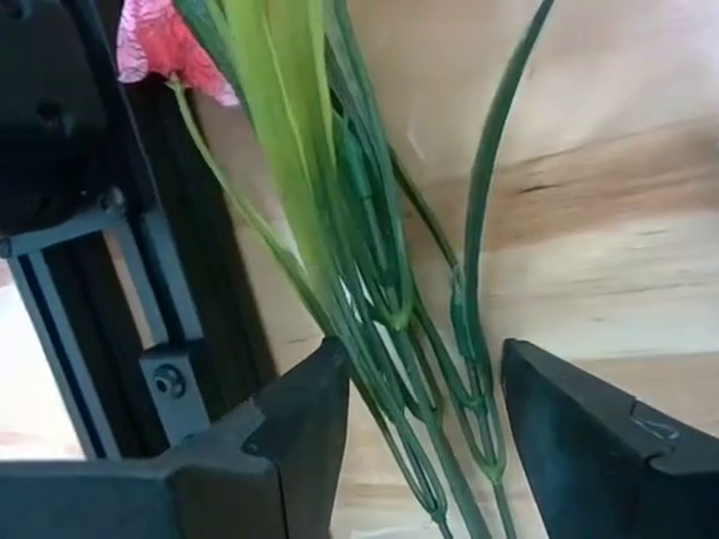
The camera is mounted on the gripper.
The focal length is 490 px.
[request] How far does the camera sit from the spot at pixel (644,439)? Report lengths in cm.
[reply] 6.1
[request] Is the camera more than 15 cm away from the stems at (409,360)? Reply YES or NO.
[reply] NO
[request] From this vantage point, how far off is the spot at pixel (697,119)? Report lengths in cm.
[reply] 7.9
